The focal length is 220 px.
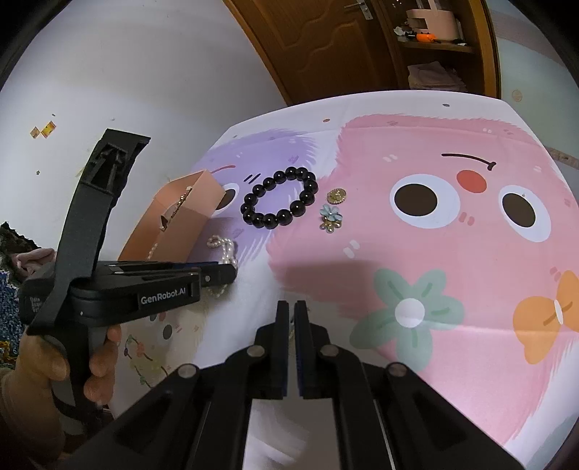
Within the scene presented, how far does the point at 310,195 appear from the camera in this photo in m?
0.214

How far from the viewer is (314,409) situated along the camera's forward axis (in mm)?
117

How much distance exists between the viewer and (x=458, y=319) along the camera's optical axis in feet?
0.358

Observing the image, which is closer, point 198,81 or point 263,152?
point 263,152

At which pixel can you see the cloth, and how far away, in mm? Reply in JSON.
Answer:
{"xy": [470, 253], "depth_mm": 126}

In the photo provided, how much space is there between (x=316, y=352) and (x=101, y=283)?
10.9cm

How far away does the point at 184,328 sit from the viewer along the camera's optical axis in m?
0.199

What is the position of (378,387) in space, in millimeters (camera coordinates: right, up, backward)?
(32, -49, -63)

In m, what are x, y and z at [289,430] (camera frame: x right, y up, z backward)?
(0.000, -0.123, -0.113)

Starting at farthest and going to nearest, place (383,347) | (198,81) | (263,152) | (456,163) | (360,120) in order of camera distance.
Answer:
(198,81) > (263,152) > (360,120) > (456,163) > (383,347)

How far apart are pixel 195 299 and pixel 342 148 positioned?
0.788 ft

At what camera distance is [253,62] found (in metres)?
1.068

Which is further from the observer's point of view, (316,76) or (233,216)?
(316,76)

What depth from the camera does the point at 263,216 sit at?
0.739 ft

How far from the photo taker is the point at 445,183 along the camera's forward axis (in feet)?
0.547

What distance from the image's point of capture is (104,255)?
2.074 ft

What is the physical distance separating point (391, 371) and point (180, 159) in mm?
1064

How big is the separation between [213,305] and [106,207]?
140 mm
